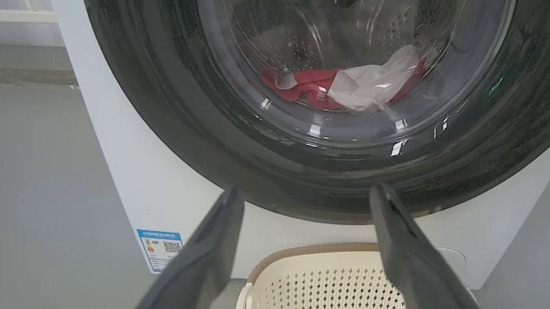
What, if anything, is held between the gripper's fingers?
Nothing
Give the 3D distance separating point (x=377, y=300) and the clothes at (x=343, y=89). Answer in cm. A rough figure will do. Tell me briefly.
Straight-line distance, point (x=377, y=300) to the clothes at (x=343, y=89): 35 centimetres.
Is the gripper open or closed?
The gripper is open.
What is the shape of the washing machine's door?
The washing machine's door is round.
